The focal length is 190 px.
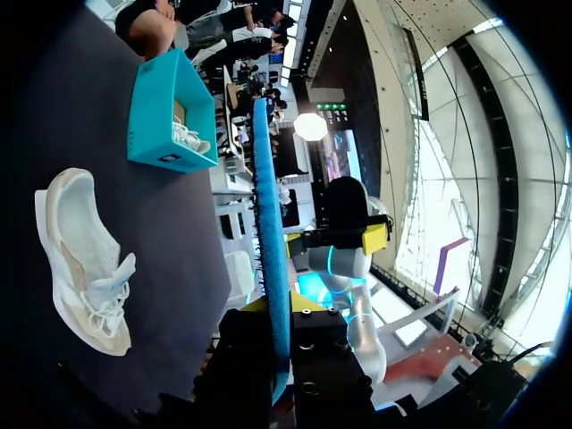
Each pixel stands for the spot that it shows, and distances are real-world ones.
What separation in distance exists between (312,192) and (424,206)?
12.827ft

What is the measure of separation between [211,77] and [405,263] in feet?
20.753

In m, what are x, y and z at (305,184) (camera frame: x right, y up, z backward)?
(0.760, 1.243, -6.780)

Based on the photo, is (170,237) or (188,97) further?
(188,97)

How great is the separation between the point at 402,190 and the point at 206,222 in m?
5.754

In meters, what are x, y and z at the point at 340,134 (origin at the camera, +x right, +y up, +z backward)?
(1.988, 3.005, -6.076)

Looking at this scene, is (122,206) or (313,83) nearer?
(122,206)

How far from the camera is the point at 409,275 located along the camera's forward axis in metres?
4.394

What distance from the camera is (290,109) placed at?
609.6cm

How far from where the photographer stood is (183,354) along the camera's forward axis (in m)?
0.381

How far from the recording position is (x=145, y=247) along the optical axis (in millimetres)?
367

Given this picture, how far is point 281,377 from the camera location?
6.5cm

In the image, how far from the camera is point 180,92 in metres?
0.501

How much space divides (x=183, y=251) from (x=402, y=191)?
19.477ft

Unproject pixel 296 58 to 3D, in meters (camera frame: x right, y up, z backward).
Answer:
(0.454, 6.080, -5.256)

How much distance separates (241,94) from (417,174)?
4.855 metres

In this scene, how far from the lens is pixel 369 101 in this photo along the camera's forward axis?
478.9cm

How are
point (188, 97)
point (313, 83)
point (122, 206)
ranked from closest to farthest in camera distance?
point (122, 206), point (188, 97), point (313, 83)

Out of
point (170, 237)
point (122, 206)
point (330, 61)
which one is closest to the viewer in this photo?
point (122, 206)

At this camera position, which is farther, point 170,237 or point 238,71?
point 238,71

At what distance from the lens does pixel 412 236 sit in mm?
4522

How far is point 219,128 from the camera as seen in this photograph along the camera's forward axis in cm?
232.1

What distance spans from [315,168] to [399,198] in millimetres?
3077
